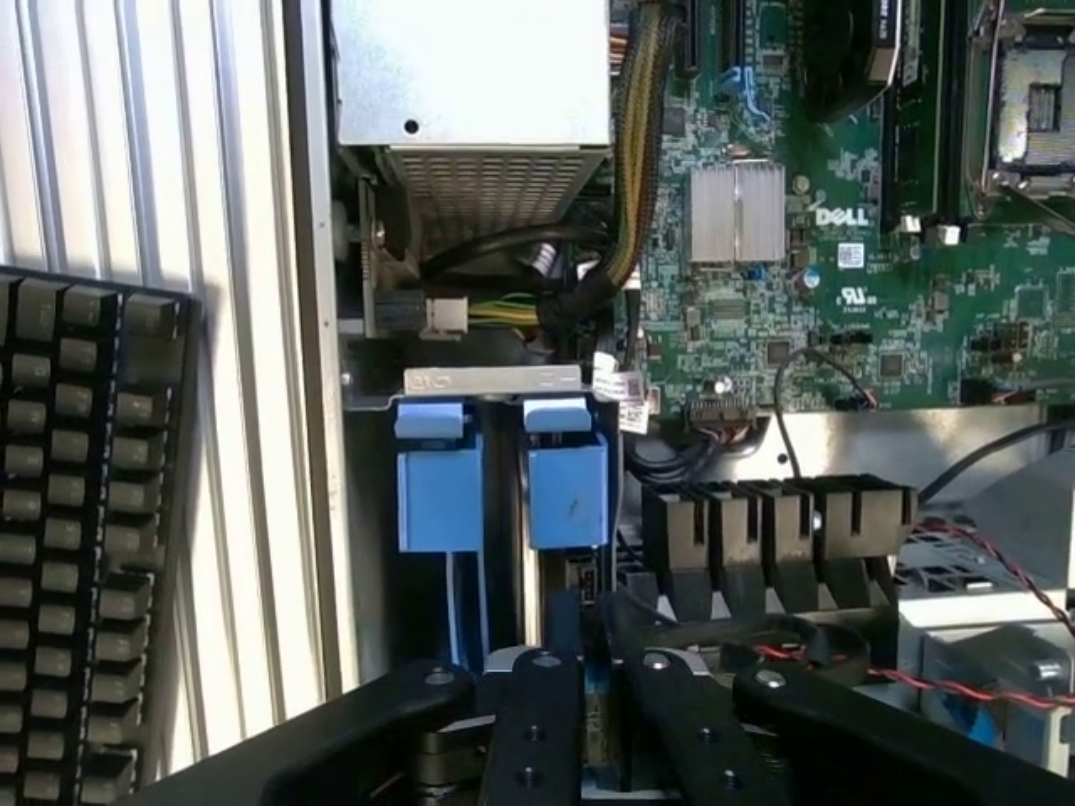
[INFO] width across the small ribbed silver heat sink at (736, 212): 1.7 inches
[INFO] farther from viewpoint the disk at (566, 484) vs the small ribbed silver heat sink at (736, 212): the small ribbed silver heat sink
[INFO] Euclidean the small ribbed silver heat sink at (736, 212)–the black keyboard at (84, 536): 12.7 inches
